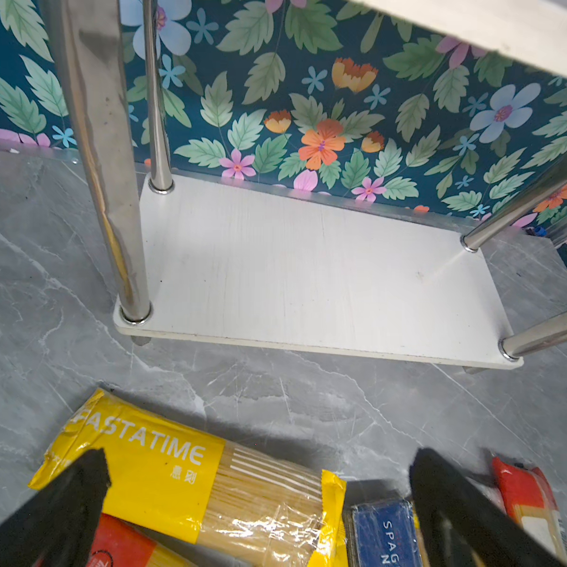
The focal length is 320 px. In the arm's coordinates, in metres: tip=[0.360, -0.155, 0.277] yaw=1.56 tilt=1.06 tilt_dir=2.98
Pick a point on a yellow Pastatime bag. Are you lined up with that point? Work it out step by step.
Yellow Pastatime bag: at (162, 457)
Spot straight below the gripper: (193, 494)
Error right in the image ~ -0.029 m
Error up in the image ~ 0.027 m
Image right, in the arm's axes = (cos(yaw), sin(yaw)) = (cos(1.56), sin(1.56)) = (0.011, 1.000)
Image up, in the arm's axes = (-sin(yaw), cos(yaw)) = (-1.000, 0.011)
Move = error right * image right + error up * image up = -0.029 * (0.011, 1.000) + 0.027 * (-1.000, 0.011) = (-0.027, -0.029) m
New position = tip + move = (0.360, -0.155) + (-0.027, -0.029) = (0.333, -0.184) m
Distance to move = sqrt((-0.027)**2 + (-0.029)**2) = 0.040 m
Lined up (within 0.02 m)? 0.040 >= 0.02, so no
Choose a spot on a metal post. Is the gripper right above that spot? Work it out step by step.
Metal post: at (83, 24)
Spot straight below the gripper: (193, 494)
Error right in the image ~ -0.073 m
Error up in the image ~ 0.123 m
Image right, in the arm's axes = (cos(yaw), sin(yaw)) = (cos(1.56), sin(1.56)) = (0.011, 1.000)
Image up, in the arm's axes = (-sin(yaw), cos(yaw)) = (-1.000, 0.011)
Move = error right * image right + error up * image up = -0.073 * (0.011, 1.000) + 0.123 * (-1.000, 0.011) = (-0.124, -0.072) m
New position = tip + move = (0.360, -0.155) + (-0.124, -0.072) = (0.236, -0.227) m
Distance to move = sqrt((-0.124)**2 + (-0.072)**2) = 0.143 m
Lined up (within 0.02 m)? 0.143 >= 0.02, so no
